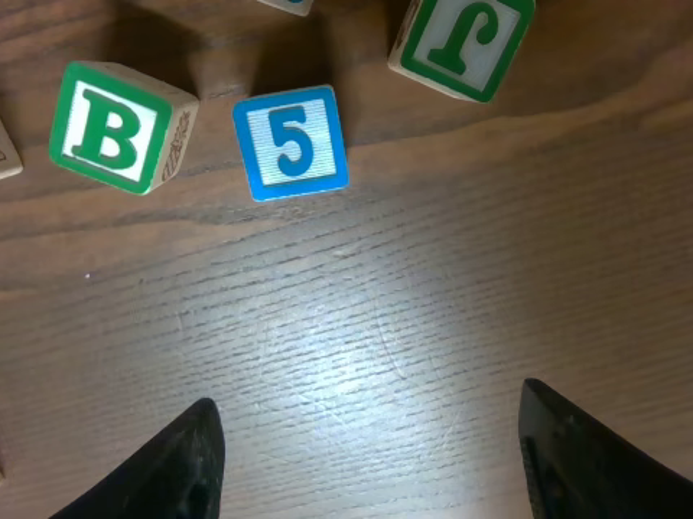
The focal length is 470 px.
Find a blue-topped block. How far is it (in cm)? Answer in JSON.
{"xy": [289, 127], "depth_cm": 13.5}
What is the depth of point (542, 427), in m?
0.083
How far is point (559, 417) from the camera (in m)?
0.076
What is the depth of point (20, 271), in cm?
17.8
